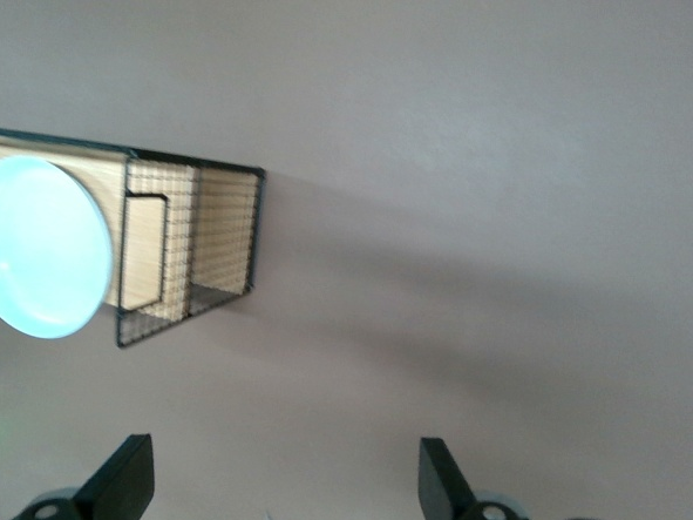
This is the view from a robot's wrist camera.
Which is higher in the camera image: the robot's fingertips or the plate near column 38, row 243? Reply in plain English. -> In the camera image, the plate near column 38, row 243 appears higher than the robot's fingertips.
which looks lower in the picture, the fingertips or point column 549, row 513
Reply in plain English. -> Point column 549, row 513 is lower in the picture.
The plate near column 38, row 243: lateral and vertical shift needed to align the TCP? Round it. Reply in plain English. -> 28 centimeters to the left and 7 centimeters up should do it.
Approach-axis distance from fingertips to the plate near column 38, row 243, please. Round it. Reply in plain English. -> Around 32 centimeters to go.
